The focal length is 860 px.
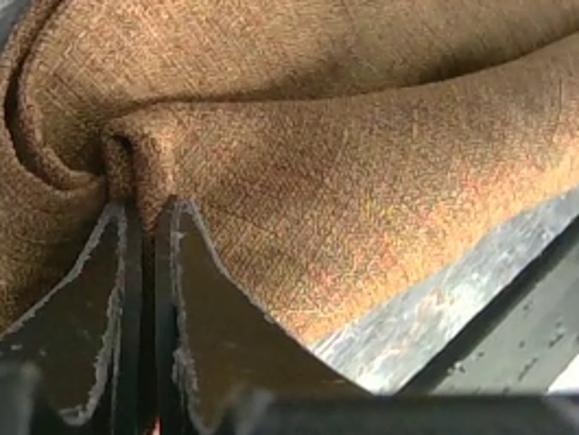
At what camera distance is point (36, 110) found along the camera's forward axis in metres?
0.130

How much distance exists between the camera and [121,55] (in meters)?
0.140

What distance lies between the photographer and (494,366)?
404mm

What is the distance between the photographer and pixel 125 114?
0.484ft

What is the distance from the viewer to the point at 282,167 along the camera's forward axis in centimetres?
16.9

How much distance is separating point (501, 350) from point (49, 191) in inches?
11.96

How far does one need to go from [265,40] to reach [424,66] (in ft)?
0.220

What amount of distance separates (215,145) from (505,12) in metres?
0.120

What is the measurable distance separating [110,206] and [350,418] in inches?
4.36

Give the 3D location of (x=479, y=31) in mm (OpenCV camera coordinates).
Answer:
(51, -51, 237)

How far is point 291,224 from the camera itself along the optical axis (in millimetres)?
167

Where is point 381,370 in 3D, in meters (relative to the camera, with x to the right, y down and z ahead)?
(0.030, 0.052, 0.310)

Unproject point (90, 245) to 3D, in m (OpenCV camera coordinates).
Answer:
(-0.028, 0.004, 0.120)

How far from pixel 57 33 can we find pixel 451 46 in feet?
0.424

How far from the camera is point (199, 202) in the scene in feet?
0.519

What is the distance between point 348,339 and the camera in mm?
276

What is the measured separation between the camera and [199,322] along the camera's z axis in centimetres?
9.3

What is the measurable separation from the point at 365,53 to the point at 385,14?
1.0 centimetres
